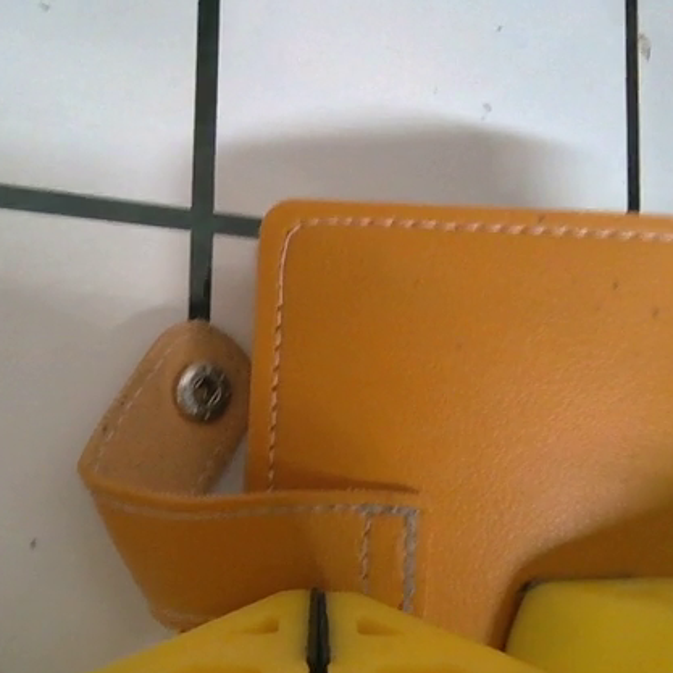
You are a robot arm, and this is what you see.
the leather @ (497, 404) camera distance (inches) = 4
lateral correction for the leather @ (497, 404) (inches; use signs: + is right) = 1
